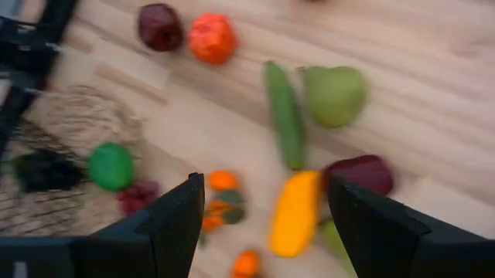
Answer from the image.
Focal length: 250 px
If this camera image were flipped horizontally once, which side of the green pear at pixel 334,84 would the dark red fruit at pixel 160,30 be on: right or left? Right
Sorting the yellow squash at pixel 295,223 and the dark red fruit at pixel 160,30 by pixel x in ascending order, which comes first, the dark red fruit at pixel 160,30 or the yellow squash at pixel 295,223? The dark red fruit
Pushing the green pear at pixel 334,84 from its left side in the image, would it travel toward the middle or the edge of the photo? The edge
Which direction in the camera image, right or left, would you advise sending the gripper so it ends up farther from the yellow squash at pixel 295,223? Left
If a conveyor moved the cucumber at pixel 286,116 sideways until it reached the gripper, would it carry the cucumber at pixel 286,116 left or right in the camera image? Left
